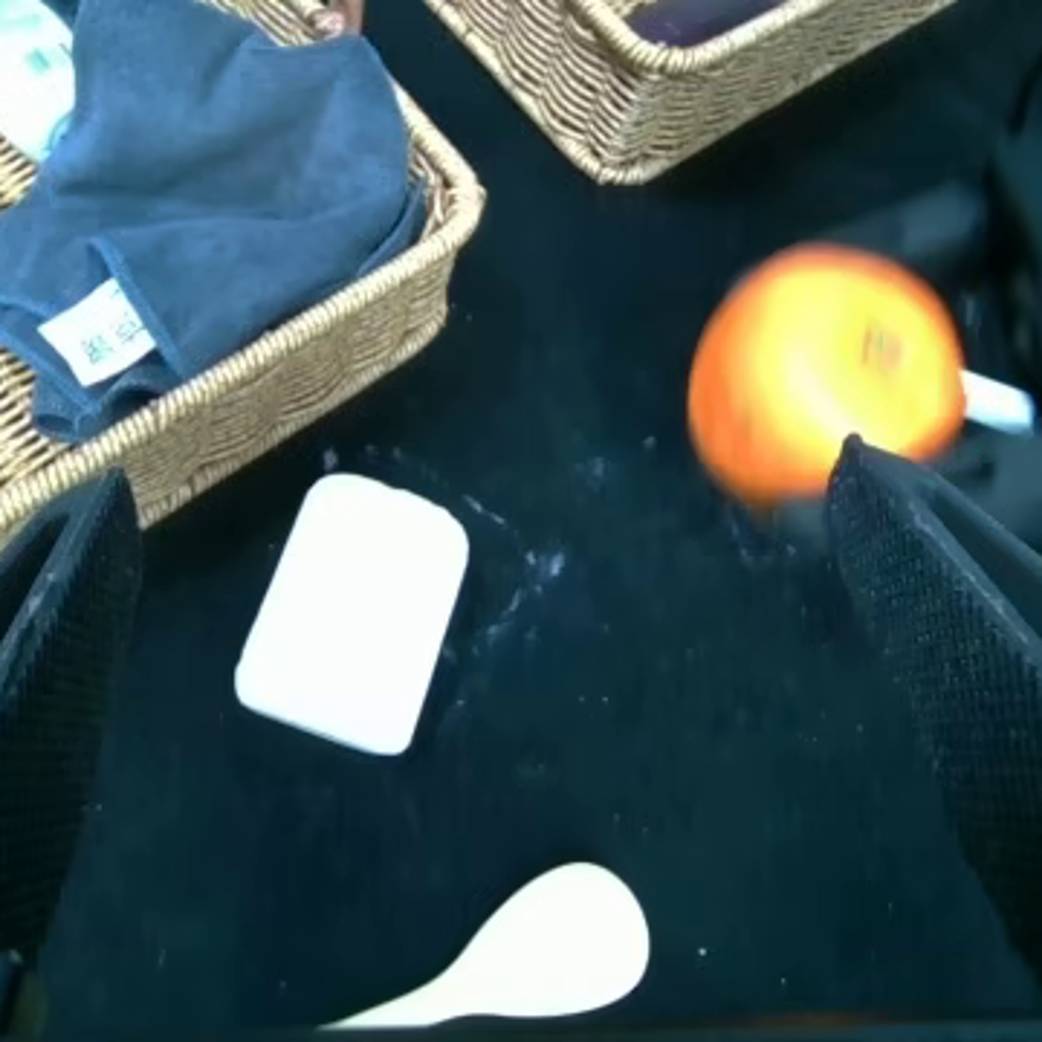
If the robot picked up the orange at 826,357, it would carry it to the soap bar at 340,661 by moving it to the left in the frame.
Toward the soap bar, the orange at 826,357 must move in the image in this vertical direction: down.
